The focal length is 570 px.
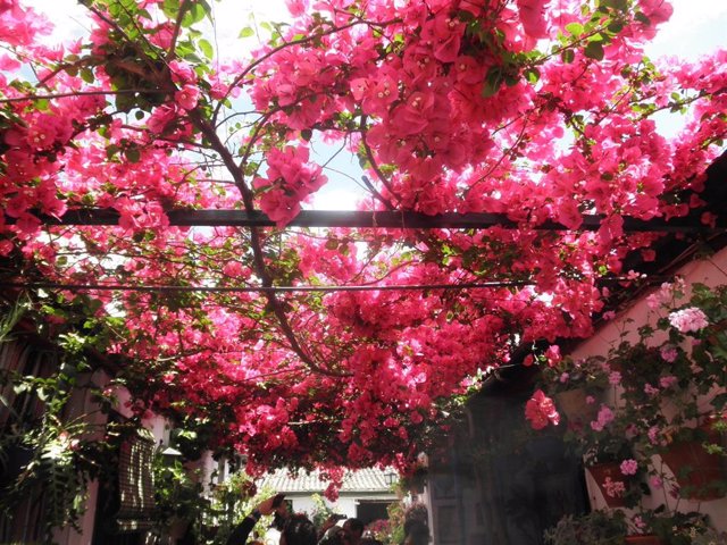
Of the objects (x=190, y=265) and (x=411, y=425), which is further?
(x=411, y=425)

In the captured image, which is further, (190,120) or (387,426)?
(387,426)

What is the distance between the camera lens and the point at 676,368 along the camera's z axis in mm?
2840

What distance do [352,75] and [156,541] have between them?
23.1 ft

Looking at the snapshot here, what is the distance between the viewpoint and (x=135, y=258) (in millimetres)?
3916

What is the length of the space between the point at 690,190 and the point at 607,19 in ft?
4.64

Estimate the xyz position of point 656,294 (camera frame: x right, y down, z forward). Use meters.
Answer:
(1.59, 0.12, 3.08)

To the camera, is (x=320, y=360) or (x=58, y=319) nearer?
(x=58, y=319)

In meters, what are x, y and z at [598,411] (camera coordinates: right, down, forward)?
(1.48, 0.88, 3.57)

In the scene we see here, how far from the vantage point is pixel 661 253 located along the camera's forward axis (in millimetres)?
3498

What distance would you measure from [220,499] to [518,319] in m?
6.57

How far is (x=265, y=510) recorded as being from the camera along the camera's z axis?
211 inches

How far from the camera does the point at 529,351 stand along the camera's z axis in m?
5.33

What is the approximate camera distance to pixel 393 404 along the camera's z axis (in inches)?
289

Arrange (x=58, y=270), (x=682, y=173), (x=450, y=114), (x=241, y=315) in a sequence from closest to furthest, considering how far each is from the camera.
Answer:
(x=450, y=114) < (x=682, y=173) < (x=58, y=270) < (x=241, y=315)

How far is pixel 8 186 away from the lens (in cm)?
242

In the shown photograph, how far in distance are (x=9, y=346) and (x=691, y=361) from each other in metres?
4.42

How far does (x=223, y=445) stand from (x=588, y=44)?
7.98 meters

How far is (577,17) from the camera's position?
6.44ft

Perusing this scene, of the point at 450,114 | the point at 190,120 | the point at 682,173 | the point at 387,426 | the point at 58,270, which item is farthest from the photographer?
the point at 387,426

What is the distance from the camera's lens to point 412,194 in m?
2.62

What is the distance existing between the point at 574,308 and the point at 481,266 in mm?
857

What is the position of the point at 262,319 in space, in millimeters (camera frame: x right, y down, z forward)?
(-843, 395, 4746)
